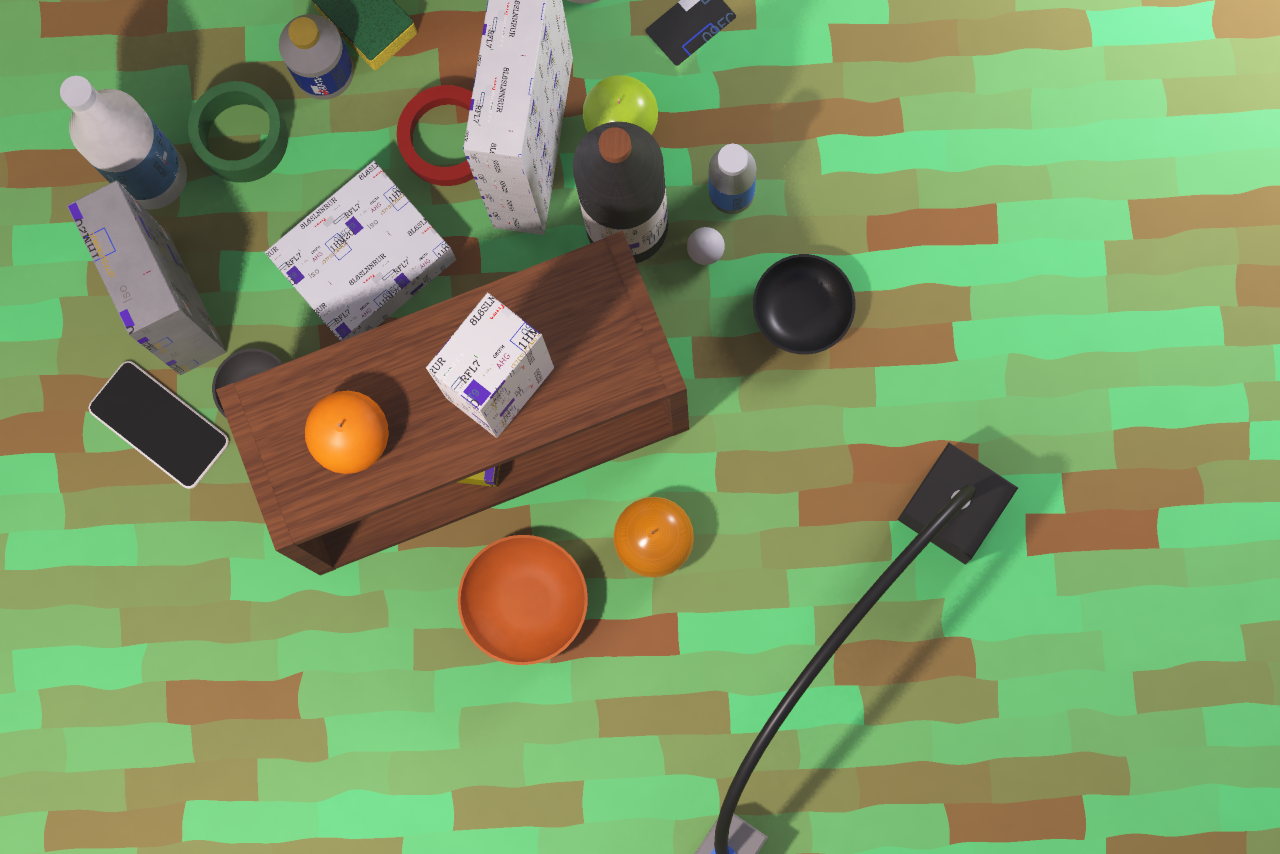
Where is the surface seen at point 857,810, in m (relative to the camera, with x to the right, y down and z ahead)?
(0.221, 0.391, 2.357)

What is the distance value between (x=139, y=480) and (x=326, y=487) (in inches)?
13.72

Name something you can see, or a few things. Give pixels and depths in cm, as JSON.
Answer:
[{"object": "bottle", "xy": [316, 56], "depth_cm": 239.0}, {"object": "box", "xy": [519, 110], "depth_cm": 216.7}]

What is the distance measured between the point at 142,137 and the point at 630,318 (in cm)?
53.1

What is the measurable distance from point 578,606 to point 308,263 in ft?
1.489

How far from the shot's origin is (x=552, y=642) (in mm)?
2377

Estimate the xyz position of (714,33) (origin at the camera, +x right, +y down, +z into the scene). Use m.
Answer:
(0.080, -0.423, 2.490)

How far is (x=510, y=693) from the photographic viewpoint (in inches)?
93.97

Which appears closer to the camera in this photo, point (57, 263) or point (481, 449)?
point (481, 449)

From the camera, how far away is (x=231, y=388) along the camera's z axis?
7.189 ft

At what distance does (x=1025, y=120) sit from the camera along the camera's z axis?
8.088 ft

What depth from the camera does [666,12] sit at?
2496 millimetres

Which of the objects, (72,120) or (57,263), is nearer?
(72,120)

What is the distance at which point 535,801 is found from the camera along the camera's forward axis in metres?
2.369

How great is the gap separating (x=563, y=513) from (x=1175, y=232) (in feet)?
2.327

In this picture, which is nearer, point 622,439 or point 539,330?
point 539,330

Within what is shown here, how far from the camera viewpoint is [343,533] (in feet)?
7.876

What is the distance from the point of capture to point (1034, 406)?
2.417 meters
